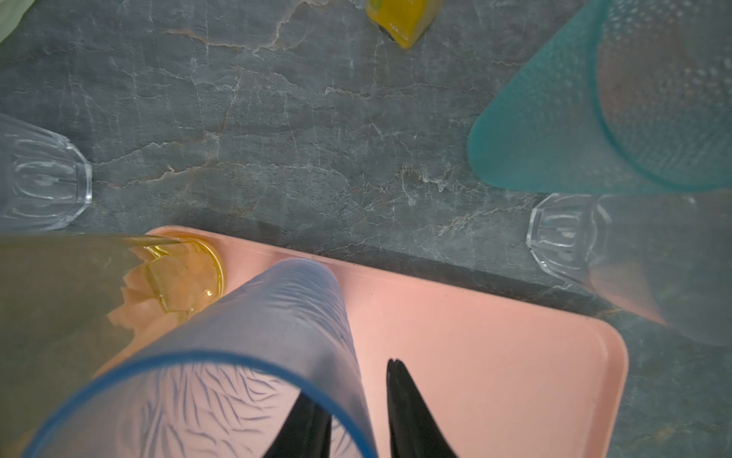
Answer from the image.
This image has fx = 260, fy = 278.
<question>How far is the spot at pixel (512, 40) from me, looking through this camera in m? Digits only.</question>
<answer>0.195</answer>
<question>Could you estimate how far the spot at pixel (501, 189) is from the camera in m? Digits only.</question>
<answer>0.201</answer>
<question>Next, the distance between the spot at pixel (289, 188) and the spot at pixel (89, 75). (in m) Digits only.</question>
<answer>0.163</answer>
